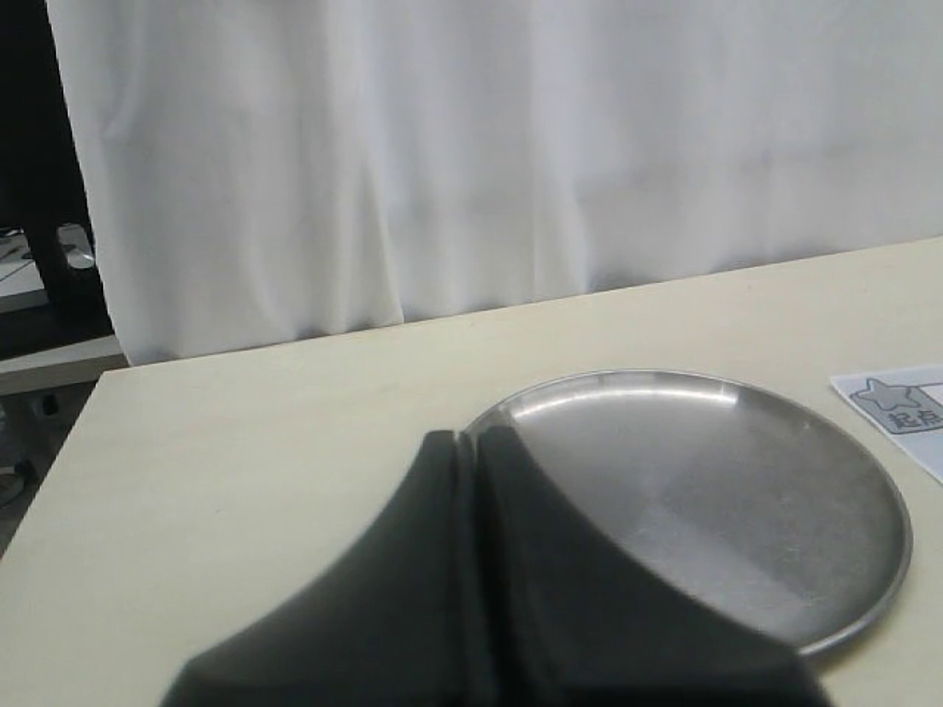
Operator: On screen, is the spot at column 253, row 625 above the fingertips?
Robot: No
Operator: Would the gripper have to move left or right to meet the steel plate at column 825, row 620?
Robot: Right
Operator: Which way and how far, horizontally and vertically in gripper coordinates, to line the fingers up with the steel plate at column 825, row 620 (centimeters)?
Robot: Right 16.1cm, down 17.4cm
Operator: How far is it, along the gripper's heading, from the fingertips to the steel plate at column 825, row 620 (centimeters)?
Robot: Roughly 16.4cm
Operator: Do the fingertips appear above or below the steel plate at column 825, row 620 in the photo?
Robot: Above
